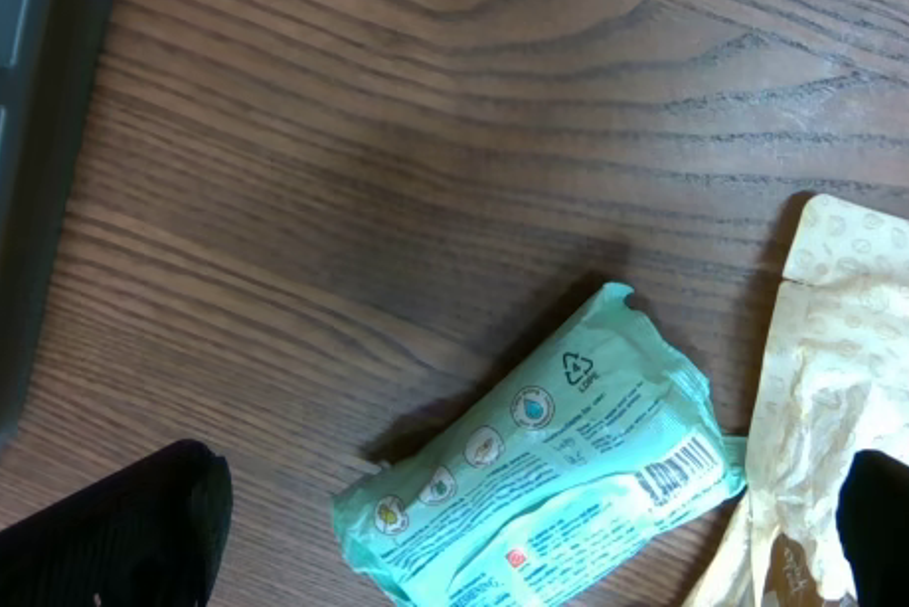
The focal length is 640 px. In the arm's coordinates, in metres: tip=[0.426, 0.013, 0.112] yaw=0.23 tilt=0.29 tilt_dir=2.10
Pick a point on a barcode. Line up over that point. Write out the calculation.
Barcode: at (666, 477)
Spot straight below the gripper: (554, 292)
Gap right in the picture ≈ 0.037 m
Gap up in the picture ≈ -0.053 m
Picture right, in the arm's axes = (cos(yaw), sin(yaw)) = (cos(0.23), sin(0.23)) = (0.974, 0.228)
Picture up, in the arm's axes = (-sin(yaw), cos(yaw)) = (-0.228, 0.974)
Move = gap right * picture right + gap up * picture up = 0.037 * (0.974, 0.228) + (-0.053) * (-0.228, 0.974) = (0.048, -0.043) m
New position = tip + move = (0.426, 0.013) + (0.048, -0.043) = (0.474, -0.030) m
Distance to move = sqrt(0.048^2 + (-0.043)^2) = 0.064 m
Lined up before moving (within 0.02 m)? 0.064 >= 0.02, so no
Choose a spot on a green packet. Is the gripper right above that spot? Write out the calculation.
Green packet: at (587, 457)
Spot straight below the gripper: (554, 292)
Gap right in the picture ≈ 0.012 m
Gap up in the picture ≈ -0.045 m
Picture right, in the arm's axes = (cos(yaw), sin(yaw)) = (cos(0.23), sin(0.23)) = (0.974, 0.228)
Picture up, in the arm's axes = (-sin(yaw), cos(yaw)) = (-0.228, 0.974)
Move = gap right * picture right + gap up * picture up = 0.012 * (0.974, 0.228) + (-0.045) * (-0.228, 0.974) = (0.022, -0.041) m
New position = tip + move = (0.426, 0.013) + (0.022, -0.041) = (0.448, -0.028) m
Distance to move = sqrt(0.022^2 + (-0.041)^2) = 0.047 m
Lined up (within 0.02 m)? 0.047 >= 0.02, so no
